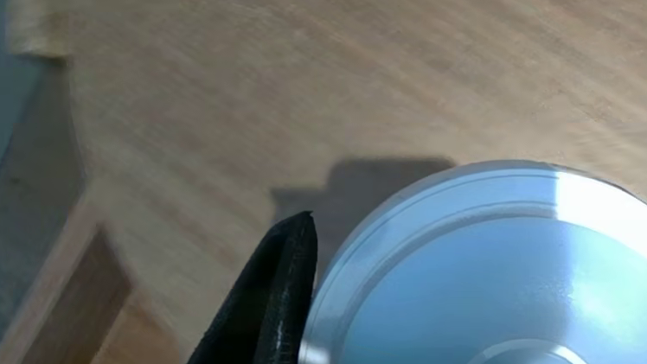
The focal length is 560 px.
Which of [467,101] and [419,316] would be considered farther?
[467,101]

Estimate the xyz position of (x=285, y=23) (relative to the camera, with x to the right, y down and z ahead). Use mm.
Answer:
(-13, -57, 206)

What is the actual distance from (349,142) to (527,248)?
0.13 metres

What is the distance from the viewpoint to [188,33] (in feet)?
0.71

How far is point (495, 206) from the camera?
75 mm

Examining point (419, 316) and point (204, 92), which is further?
point (204, 92)

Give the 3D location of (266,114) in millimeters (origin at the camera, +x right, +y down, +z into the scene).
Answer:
(-19, -24, 205)

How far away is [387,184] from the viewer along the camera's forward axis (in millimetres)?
193

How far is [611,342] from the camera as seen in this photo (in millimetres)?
70

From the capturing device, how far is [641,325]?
6.9 centimetres

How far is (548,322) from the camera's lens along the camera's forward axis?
0.232 feet

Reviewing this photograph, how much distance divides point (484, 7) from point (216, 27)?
0.10 m

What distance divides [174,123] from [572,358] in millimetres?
174

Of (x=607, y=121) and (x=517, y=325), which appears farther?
(x=607, y=121)

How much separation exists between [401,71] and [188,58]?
0.08 metres

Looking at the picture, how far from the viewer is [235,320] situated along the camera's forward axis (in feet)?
0.27

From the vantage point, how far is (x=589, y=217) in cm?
7.2

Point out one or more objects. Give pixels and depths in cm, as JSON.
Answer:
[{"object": "round white lidded container", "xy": [521, 351], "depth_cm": 7.2}]
